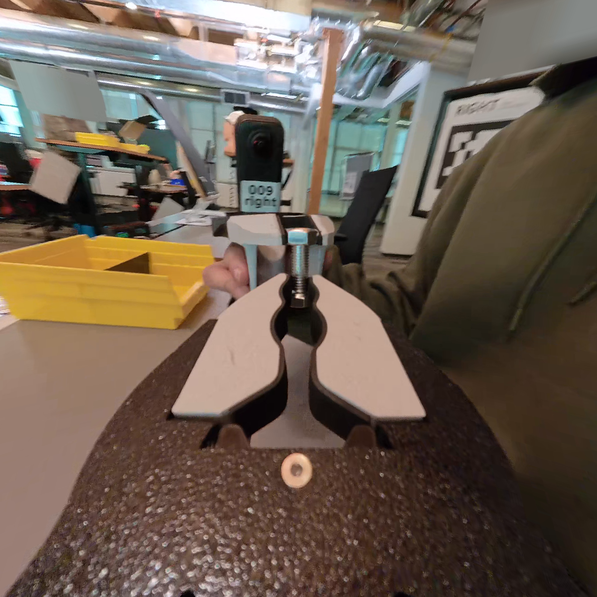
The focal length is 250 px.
depth at the tabletop at (80, 371) (m): 0.326
straight-line distance pixel (350, 176) to the nut at (299, 302) (m): 2.054
the nut at (299, 302) depth (m): 0.133
farther one between pixel (266, 422) and pixel (75, 259): pixel (75, 259)
farther one between pixel (284, 16) and pixel (379, 395): pixel (284, 16)
pixel (221, 256) observed depth (m): 0.811
